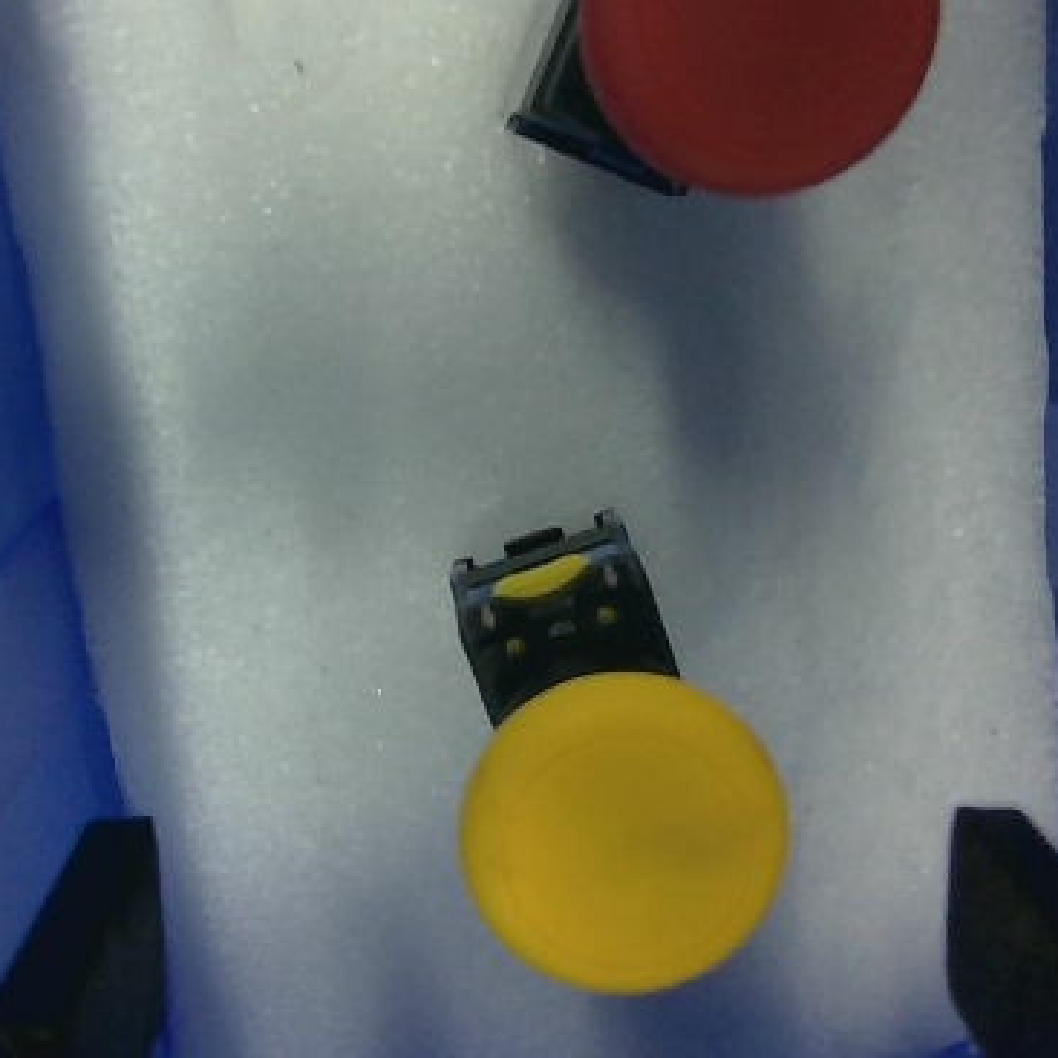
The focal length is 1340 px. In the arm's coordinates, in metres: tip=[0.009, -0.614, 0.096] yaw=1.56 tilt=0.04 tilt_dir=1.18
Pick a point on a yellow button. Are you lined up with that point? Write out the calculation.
Yellow button: at (627, 828)
Where the gripper would land: (543, 850)
Offset right in the picture ≈ 0.009 m
Offset up in the picture ≈ 0.006 m
Picture right, in the arm's axes = (cos(yaw), sin(yaw)) = (cos(1.56), sin(1.56)) = (0.011, 1.000)
Picture up, in the arm's axes = (-sin(yaw), cos(yaw)) = (-1.000, 0.011)
Move = offset right * picture right + offset up * picture up = 0.009 * (0.011, 1.000) + 0.006 * (-1.000, 0.011) = (-0.006, 0.009) m
New position = tip + move = (0.009, -0.614) + (-0.006, 0.009) = (0.003, -0.605) m
Distance to move = sqrt((-0.006)^2 + 0.009^2) = 0.011 m
Lined up (within 0.02 m)? 0.011 < 0.02, so yes
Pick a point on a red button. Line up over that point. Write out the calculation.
Red button: at (768, 7)
Where the gripper would land: (543, 850)
Offset right in the picture ≈ 0.023 m
Offset up in the picture ≈ 0.096 m
Picture right, in the arm's axes = (cos(yaw), sin(yaw)) = (cos(1.56), sin(1.56)) = (0.011, 1.000)
Picture up, in the arm's axes = (-sin(yaw), cos(yaw)) = (-1.000, 0.011)
Move = offset right * picture right + offset up * picture up = 0.023 * (0.011, 1.000) + 0.096 * (-1.000, 0.011) = (-0.096, 0.024) m
New position = tip + move = (0.009, -0.614) + (-0.096, 0.024) = (-0.087, -0.590) m
Distance to move = sqrt((-0.096)^2 + 0.024^2) = 0.099 m
Already lined up (within 0.02 m)? 0.099 >= 0.02, so no
